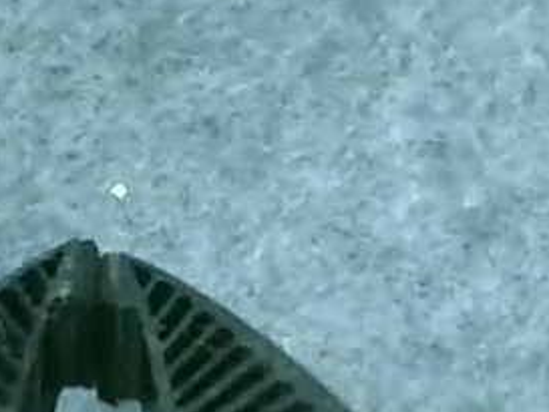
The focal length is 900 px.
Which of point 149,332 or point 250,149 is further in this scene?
point 250,149

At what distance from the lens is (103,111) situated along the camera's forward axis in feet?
0.43

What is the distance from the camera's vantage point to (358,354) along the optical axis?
0.13 m

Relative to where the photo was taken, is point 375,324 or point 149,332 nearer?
point 149,332

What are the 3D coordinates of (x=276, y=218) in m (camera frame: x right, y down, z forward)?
(0.000, 0.002, 0.133)

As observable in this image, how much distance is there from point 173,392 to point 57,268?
0.088ft

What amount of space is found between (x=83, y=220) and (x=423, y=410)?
0.06 metres

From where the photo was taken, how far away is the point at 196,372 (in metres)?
0.10

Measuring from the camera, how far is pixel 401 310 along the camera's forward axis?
5.31 inches

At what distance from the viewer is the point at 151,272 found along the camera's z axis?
11.7 centimetres

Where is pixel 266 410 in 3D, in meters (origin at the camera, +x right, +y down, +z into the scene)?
(-0.001, 0.021, 0.097)

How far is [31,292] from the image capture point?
0.11 meters

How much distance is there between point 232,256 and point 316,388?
0.04 meters

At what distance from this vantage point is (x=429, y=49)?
138mm

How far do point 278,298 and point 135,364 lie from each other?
28 millimetres

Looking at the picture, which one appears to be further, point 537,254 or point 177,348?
point 537,254

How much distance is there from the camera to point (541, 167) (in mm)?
139

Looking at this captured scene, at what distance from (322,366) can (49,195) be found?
4.6 cm

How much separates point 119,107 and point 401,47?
4.3 centimetres

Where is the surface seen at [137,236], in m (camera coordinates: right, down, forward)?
(-0.020, 0.004, 0.130)

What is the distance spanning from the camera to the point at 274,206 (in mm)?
133
